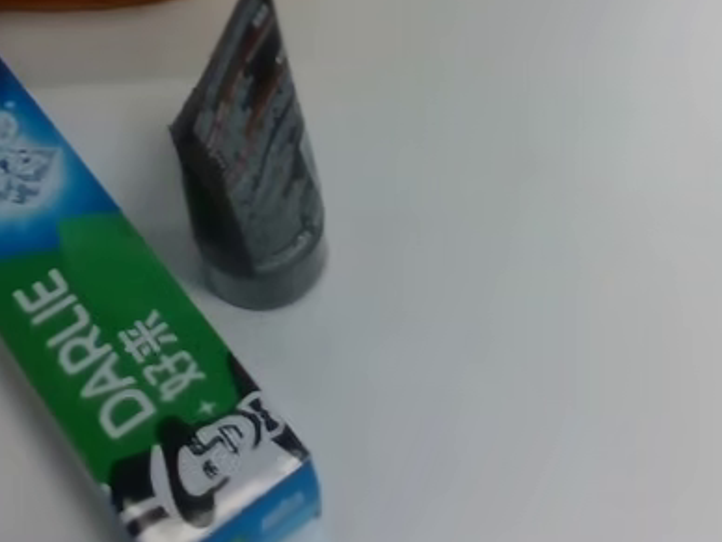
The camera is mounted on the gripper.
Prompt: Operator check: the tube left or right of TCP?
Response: left

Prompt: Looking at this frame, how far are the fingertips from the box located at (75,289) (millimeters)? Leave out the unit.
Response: 275

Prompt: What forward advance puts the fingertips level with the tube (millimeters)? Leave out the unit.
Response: 223

